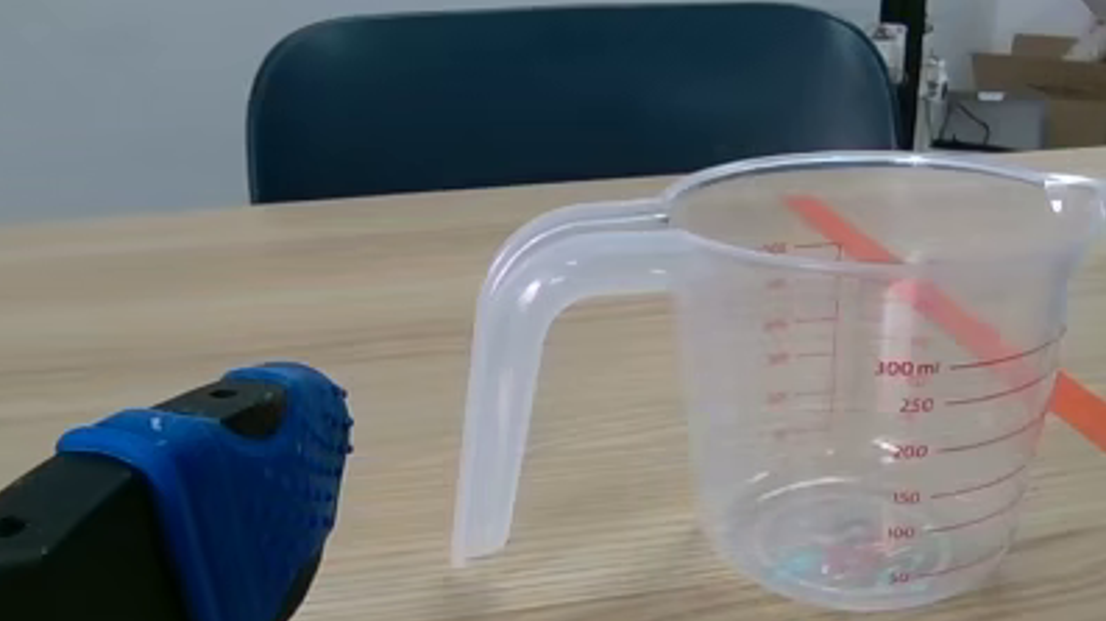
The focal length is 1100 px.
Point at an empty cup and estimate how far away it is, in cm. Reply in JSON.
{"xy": [873, 371], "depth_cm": 21.2}
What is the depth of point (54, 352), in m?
0.393
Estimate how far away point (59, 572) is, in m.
0.078
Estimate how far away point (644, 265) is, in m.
0.229
